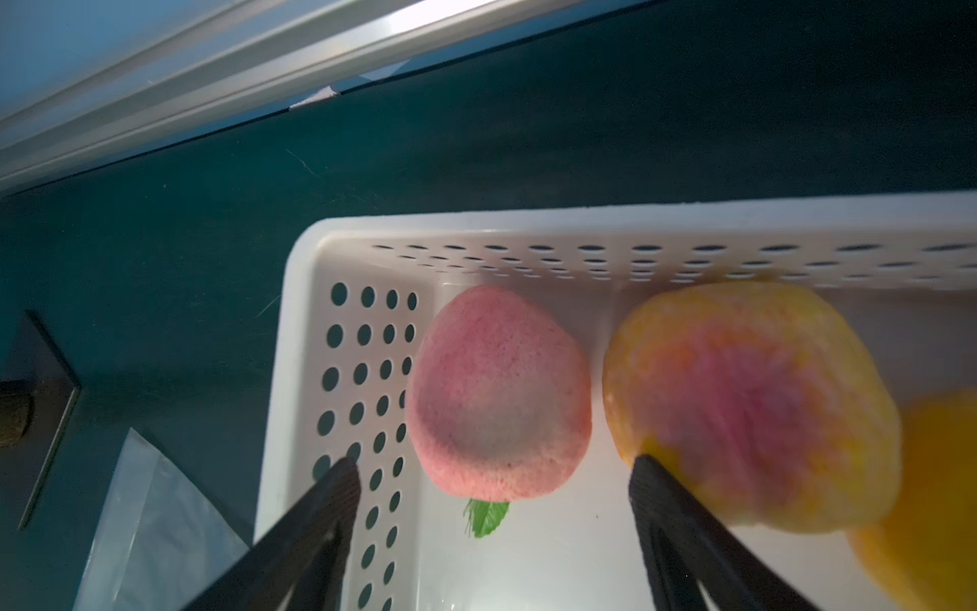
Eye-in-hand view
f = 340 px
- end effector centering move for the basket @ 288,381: 7 cm left / 1 cm up
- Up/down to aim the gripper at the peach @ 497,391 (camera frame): up
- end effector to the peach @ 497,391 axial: 2 cm
